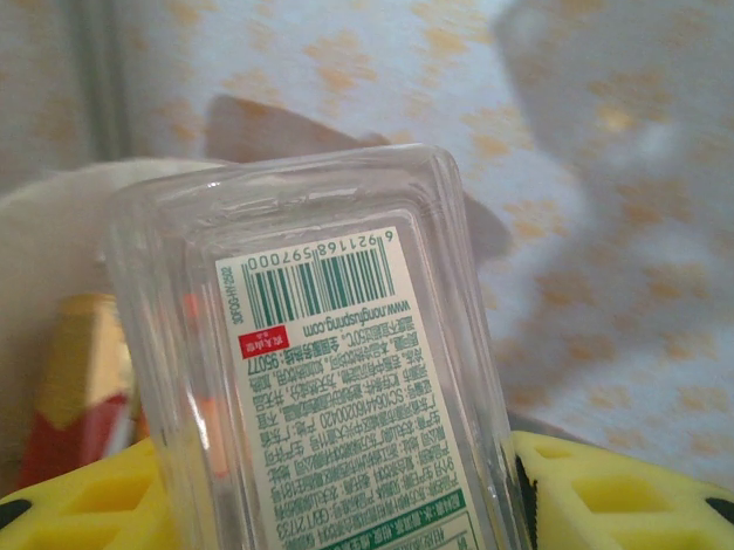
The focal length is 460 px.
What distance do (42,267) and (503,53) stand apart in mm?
353

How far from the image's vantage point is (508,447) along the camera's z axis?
3.28 inches

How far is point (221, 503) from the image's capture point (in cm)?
6.6

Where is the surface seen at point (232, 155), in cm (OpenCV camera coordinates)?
(-14.1, -12.6, 47.9)

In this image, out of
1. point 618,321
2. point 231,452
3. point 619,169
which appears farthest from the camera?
point 618,321

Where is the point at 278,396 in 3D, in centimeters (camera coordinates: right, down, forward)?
(-1.4, 1.9, 7.1)

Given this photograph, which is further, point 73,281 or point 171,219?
point 73,281

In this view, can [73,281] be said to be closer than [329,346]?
No

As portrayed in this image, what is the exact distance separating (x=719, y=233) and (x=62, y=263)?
0.509m

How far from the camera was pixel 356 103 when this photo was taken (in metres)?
0.402

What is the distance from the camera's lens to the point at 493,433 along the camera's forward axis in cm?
8.3

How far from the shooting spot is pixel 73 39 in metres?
0.393

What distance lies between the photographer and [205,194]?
7.7 cm

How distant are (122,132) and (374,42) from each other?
0.290 meters

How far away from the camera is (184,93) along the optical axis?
444 mm

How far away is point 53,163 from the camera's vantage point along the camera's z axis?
0.441 m

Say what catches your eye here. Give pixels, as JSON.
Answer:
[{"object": "clear bottle", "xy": [320, 346]}]

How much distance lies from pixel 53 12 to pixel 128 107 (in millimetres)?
104
